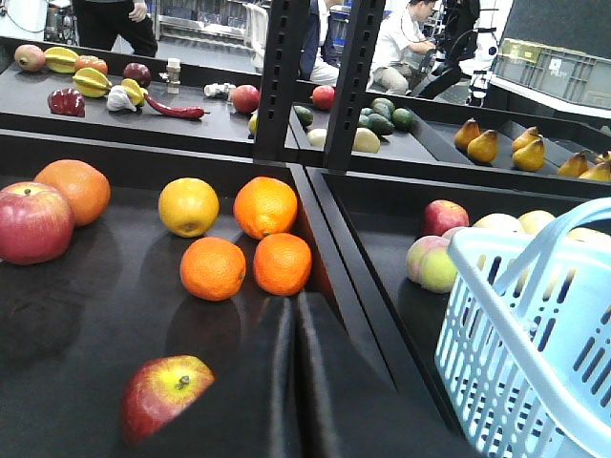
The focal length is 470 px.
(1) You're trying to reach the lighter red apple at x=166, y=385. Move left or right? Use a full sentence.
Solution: The lateral correction needed for the lighter red apple at x=166, y=385 is to the left.
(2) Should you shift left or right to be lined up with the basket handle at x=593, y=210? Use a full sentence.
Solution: The basket handle at x=593, y=210 lies to the gripper's right.
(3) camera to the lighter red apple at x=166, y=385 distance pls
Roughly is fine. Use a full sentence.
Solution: Relative to the camera, the lighter red apple at x=166, y=385 sits at a depth of 34 cm.
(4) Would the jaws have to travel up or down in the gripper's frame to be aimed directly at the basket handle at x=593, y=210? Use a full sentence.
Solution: For pointing at the basket handle at x=593, y=210, the required vertical shift in the tool frame is down.
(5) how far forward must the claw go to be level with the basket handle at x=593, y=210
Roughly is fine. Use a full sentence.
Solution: The fingertips would come level with the basket handle at x=593, y=210 after a forward move of 19 cm.
